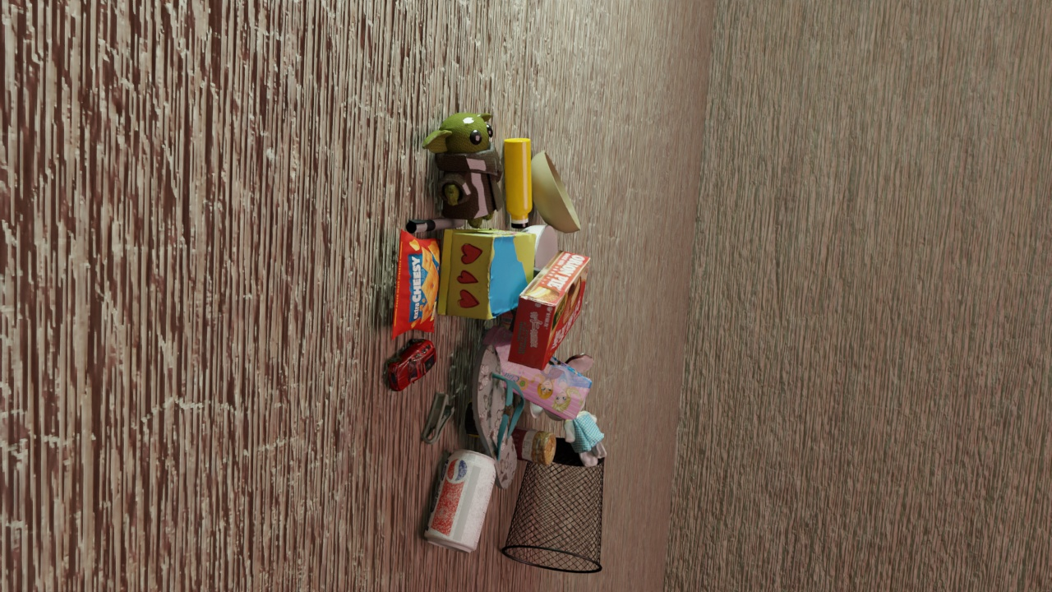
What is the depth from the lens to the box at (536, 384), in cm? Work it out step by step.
Opposite edges: (483, 343), (584, 402)
Actual size across the line of sight ≈ 19.5 cm
Size in pixels = sqrt((584 - 483)^2 + (402 - 343)^2) = 117 px
Focal length ≈ 750 px
Distance = focal length * actual size / size in pixels = 750 * 19.5 / 117 = 125.0 cm
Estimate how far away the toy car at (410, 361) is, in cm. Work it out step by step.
Opposite edges: (387, 385), (433, 343)
Actual size across the line of sight ≈ 8.1 cm
Size in pixels = sqrt((433 - 387)^2 + (385 - 343)^2) = 62 px
Distance = focal length * actual size / size in pixels = 750 * 8.1 / 62 = 98.0 cm
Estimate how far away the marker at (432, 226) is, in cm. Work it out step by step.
Opposite edges: (405, 226), (465, 224)
Actual size across the line of sight ≈ 8.1 cm
Size in pixels = sqrt((465 - 405)^2 + (226 - 224)^2) = 60 px
Distance = focal length * actual size / size in pixels = 750 * 8.1 / 60 = 101.2 cm
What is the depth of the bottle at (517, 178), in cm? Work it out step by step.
Opposite edges: (516, 138), (519, 230)
Actual size across the line of sight ≈ 15.1 cm
Size in pixels = sqrt((519 - 516)^2 + (230 - 138)^2) = 92 px
Distance = focal length * actual size / size in pixels = 750 * 15.1 / 92 = 123.1 cm
